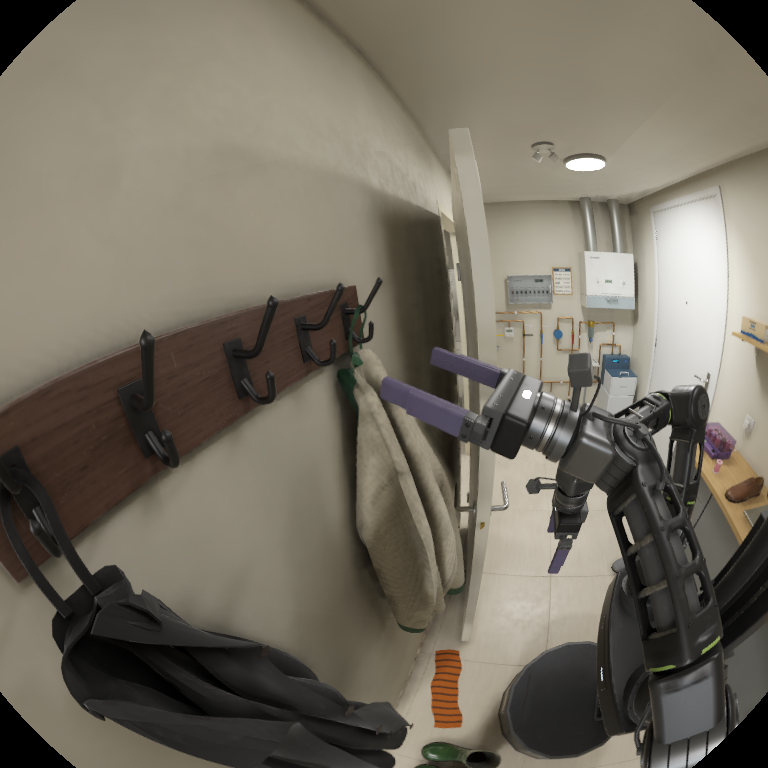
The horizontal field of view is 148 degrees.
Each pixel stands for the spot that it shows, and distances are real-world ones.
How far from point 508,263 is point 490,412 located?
120.24 inches

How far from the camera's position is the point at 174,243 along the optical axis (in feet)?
0.653

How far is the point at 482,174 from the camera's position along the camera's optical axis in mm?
1685

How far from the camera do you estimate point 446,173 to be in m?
1.544

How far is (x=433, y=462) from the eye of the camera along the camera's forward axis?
1.771 feet

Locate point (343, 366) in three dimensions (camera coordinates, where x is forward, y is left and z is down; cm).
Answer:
(48.4, 6.7, -2.9)

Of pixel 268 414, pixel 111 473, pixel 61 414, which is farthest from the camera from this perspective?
pixel 268 414

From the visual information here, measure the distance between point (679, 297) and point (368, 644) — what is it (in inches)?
112.60

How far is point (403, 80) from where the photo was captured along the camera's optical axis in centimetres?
61.8

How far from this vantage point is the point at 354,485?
0.518 m

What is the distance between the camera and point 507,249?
106.22 inches

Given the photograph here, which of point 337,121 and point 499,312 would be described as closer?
point 337,121

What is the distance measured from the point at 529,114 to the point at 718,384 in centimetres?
192.1

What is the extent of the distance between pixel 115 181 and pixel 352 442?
49.6 centimetres

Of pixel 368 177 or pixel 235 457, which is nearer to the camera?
pixel 235 457

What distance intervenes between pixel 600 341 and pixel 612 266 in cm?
86.6

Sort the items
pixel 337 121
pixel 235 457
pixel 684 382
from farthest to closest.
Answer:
pixel 684 382
pixel 337 121
pixel 235 457

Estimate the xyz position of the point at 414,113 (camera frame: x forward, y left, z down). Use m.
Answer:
(0.858, -0.126, -1.114)

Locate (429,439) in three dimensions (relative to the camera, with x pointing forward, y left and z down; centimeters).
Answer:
(101.0, -15.8, 19.3)

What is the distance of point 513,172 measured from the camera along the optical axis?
1601 millimetres

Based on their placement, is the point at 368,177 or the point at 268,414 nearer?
the point at 268,414

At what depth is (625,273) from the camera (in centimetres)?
207.4

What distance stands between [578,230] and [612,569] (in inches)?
118.62
